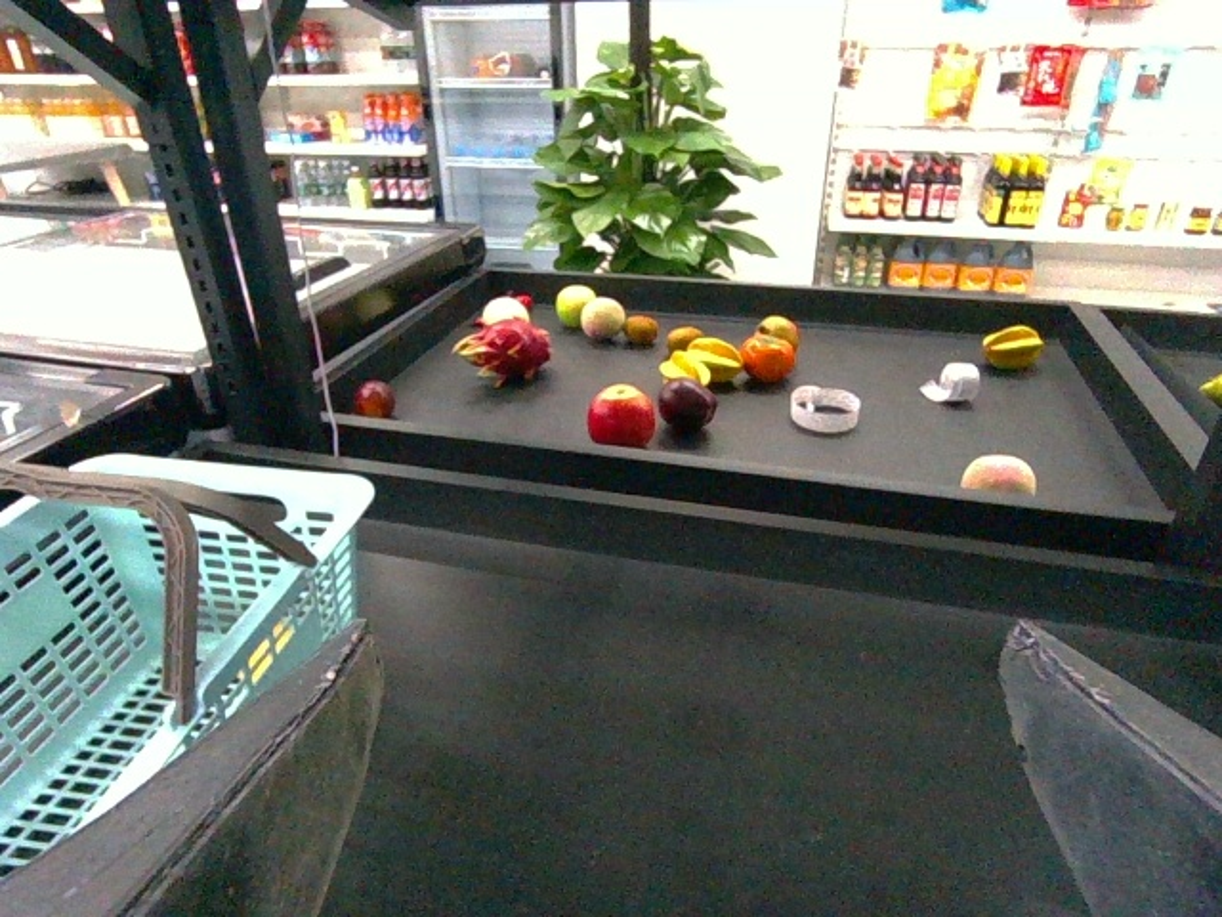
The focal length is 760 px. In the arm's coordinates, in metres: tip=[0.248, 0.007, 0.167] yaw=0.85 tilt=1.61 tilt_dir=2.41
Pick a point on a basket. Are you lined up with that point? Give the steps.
Basket: at (77, 650)
Going straight down, the gripper lands: below the picture
Gap right in the picture ≈ -0.052 m
Gap up in the picture ≈ -0.031 m (measured in the arm's xy plane; from this camera angle, the point appears above the landing spot)
Picture right, in the arm's axes = (cos(yaw), sin(yaw)) = (cos(0.85), sin(0.85)) = (0.660, 0.751)
Picture up, in the arm's axes = (-sin(yaw), cos(yaw)) = (-0.751, 0.660)
Move = gap right × picture right + gap up × picture up = -0.052 × (0.660, 0.751) + (-0.031) × (-0.751, 0.660) = (-0.011, -0.060) m
Target = tip + move = (0.248, 0.007) + (-0.011, -0.060) = (0.237, -0.053) m
Length of the move = √((-0.011)² + (-0.060)²) = 0.061 m
Lined up (within 0.02 m)? 0.061 ≥ 0.02, so no
